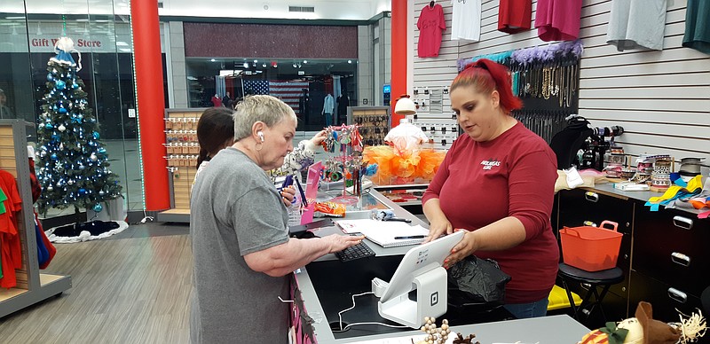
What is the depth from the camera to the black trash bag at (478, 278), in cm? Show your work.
Opposite edges: (447, 279), (510, 279)
Real span across the view ≈ 21.6 cm
Span in pixels = 510 - 447 = 63 px
Focal length ≈ 510 px
Distance from the camera = focal length * real span / span in pixels = 510 * 21.6 / 63 = 174.9 cm
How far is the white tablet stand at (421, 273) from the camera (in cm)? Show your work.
Opposite edges: (439, 237), (418, 328)
Real span across the view ≈ 29.5 cm
Span in pixels = sqrt((439 - 418)^2 + (328 - 237)^2) = 93 px
Distance from the camera = focal length * real span / span in pixels = 510 * 29.5 / 93 = 161.8 cm
